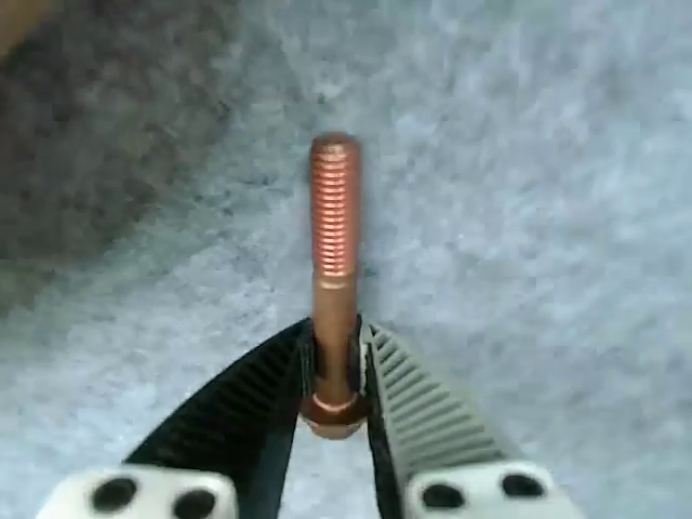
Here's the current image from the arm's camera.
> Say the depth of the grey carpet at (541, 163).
~88 millimeters
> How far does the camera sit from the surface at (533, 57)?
~75 millimeters
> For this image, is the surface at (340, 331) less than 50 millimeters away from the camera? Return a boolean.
false
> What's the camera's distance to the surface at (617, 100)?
~80 millimeters
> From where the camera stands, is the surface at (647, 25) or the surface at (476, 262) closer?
the surface at (647, 25)
